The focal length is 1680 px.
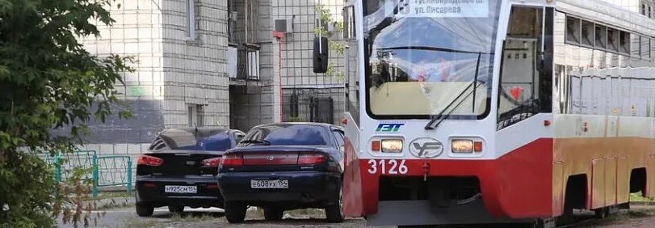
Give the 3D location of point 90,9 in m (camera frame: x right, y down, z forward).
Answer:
(-1.92, -0.85, 13.73)

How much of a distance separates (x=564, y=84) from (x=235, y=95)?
88.5 ft

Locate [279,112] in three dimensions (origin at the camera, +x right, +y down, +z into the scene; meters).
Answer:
(-1.03, -0.03, 36.67)

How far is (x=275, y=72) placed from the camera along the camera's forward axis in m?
45.1

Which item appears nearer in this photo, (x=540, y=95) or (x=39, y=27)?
(x=39, y=27)

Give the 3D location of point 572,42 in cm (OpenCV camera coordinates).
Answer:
(277, -81, 1896)

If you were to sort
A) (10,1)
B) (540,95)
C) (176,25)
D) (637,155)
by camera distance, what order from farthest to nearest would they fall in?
(176,25) → (637,155) → (540,95) → (10,1)

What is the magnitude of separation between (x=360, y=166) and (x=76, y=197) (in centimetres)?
453

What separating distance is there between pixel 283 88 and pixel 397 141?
29441 millimetres

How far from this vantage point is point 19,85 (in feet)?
44.2

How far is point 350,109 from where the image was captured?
730 inches

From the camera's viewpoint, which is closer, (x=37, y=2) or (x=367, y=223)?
(x=37, y=2)

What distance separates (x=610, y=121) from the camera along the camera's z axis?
20935 millimetres

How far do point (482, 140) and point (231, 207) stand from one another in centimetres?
650

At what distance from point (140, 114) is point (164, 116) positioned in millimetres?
505

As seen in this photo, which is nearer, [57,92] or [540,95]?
[57,92]

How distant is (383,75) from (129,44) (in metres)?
18.1

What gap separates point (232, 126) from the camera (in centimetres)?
4574

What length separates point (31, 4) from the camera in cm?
1296

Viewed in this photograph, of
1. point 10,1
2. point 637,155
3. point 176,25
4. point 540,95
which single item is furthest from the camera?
point 176,25

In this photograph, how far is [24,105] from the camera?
13548 mm

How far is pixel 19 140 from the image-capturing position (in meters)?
13.5

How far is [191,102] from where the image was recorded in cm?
3690
